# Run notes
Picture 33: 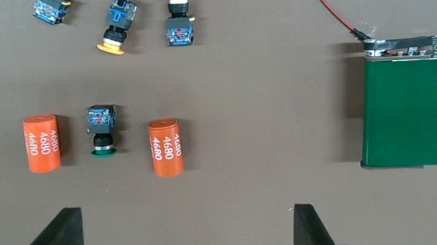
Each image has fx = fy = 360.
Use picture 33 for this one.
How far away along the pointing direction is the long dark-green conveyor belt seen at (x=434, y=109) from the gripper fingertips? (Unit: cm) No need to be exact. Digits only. 31
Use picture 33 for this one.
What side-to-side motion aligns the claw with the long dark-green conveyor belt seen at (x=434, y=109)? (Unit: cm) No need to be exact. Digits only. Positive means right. 31
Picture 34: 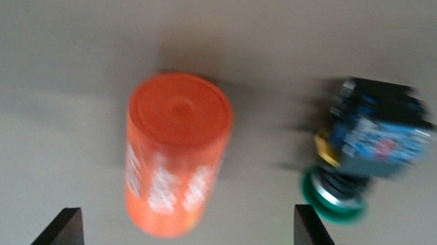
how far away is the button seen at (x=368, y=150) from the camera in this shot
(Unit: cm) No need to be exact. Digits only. 16
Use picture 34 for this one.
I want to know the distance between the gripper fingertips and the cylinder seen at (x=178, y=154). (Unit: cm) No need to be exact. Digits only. 4
